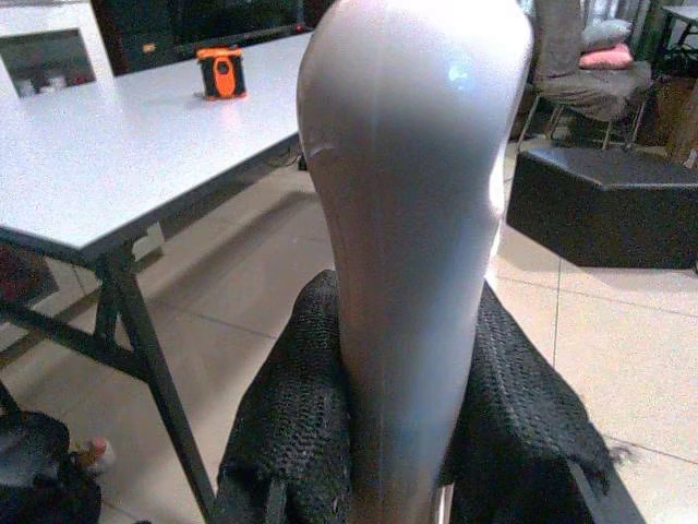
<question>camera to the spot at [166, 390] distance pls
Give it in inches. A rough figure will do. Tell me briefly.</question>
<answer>Roughly 22 inches from the viewpoint.</answer>
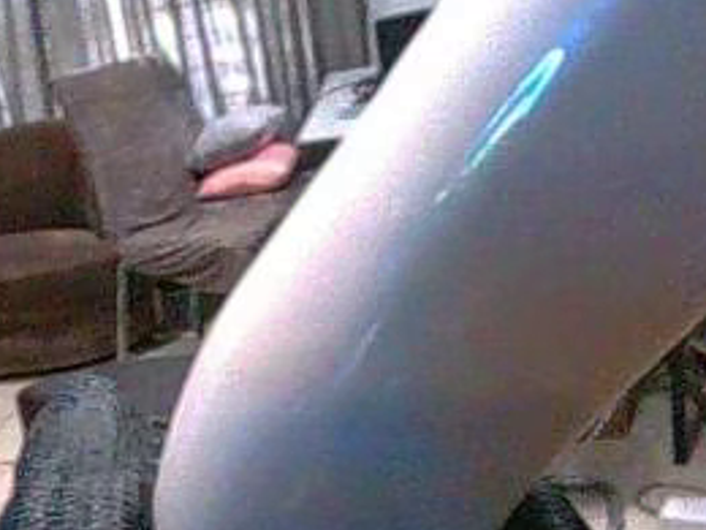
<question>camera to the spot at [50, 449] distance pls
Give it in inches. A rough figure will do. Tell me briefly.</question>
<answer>Roughly 3 inches from the viewpoint.</answer>
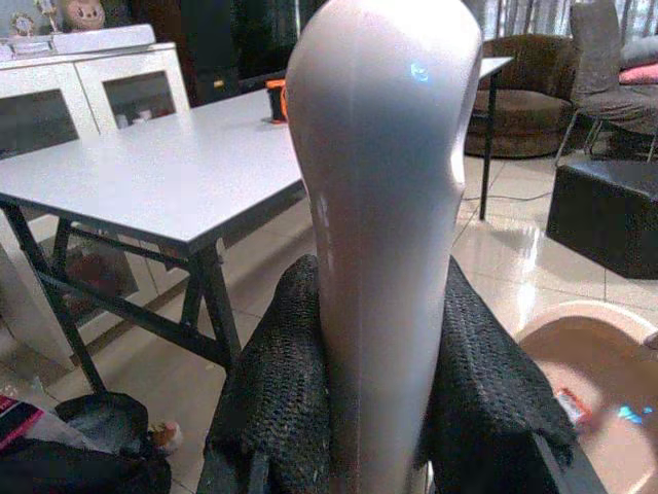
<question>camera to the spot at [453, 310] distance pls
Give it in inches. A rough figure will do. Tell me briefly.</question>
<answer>Roughly 3 inches from the viewpoint.</answer>
